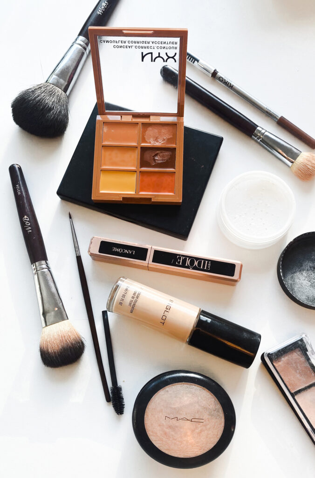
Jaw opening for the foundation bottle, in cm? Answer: 2.7
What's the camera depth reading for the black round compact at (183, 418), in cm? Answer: 42.0
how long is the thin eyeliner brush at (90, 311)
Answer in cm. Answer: 15.3
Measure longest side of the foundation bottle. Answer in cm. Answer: 12.0
